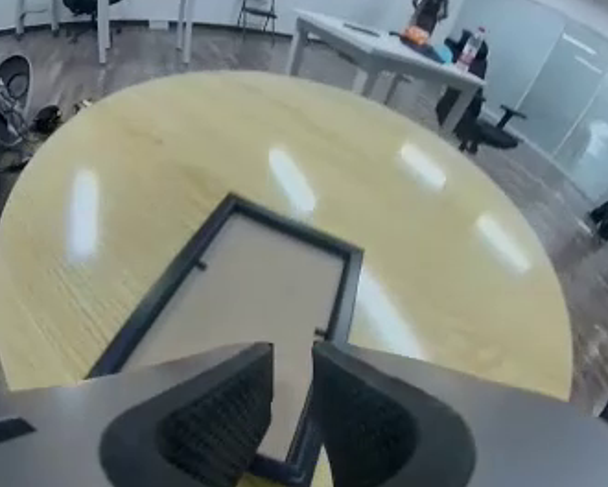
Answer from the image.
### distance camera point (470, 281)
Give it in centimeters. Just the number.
25.7

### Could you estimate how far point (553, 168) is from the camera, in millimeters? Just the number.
3764

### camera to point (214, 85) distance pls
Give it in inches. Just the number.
14.0

